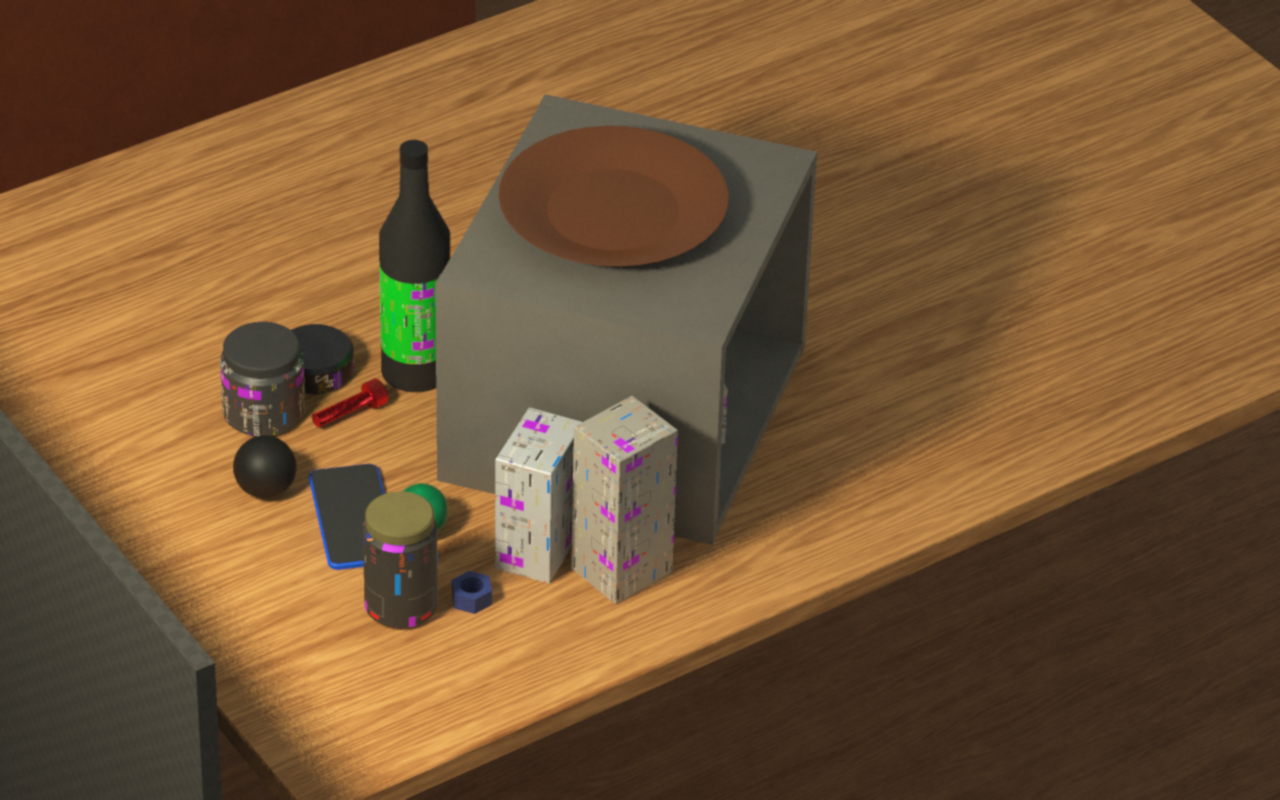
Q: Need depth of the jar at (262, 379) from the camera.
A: around 15.4ft
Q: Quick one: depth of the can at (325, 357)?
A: around 15.8ft
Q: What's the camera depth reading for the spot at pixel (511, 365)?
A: around 15.0ft
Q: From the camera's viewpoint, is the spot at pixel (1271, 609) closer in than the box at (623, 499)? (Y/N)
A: N
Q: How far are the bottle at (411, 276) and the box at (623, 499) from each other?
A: around 1.3ft
